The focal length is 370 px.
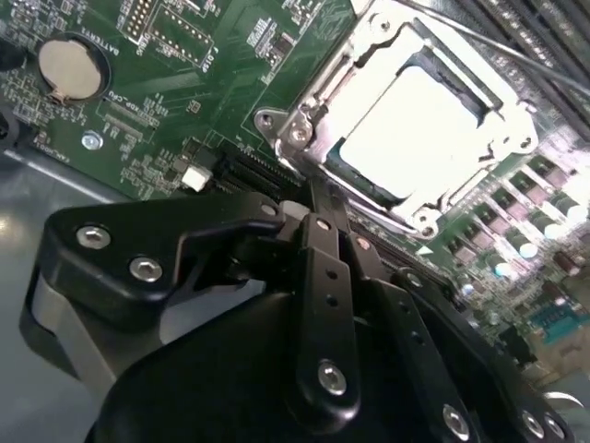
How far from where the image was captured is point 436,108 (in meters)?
0.14

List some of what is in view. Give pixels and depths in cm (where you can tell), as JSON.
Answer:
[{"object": "thin wire locking lever", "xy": [488, 41]}, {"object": "cpu cover", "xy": [310, 116], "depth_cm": 13.8}]

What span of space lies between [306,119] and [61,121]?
0.310 feet

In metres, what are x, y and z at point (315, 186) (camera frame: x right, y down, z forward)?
(0.009, -0.013, 0.144)

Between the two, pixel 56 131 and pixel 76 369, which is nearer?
pixel 76 369

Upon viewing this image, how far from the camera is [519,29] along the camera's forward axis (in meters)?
0.13

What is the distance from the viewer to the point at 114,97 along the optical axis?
0.14 meters

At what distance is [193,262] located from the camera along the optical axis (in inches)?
3.64

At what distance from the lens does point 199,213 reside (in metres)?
0.09

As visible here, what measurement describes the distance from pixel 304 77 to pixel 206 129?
0.140 feet

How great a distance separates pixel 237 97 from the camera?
138mm

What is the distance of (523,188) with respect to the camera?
16.4 centimetres

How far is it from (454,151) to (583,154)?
62 mm

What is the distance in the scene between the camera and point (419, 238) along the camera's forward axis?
180mm

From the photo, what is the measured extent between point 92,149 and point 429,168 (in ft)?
0.45

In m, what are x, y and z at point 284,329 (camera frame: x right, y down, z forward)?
(-0.002, 0.023, 0.077)

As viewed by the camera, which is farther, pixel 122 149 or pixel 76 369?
pixel 122 149

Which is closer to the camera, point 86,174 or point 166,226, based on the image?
point 166,226
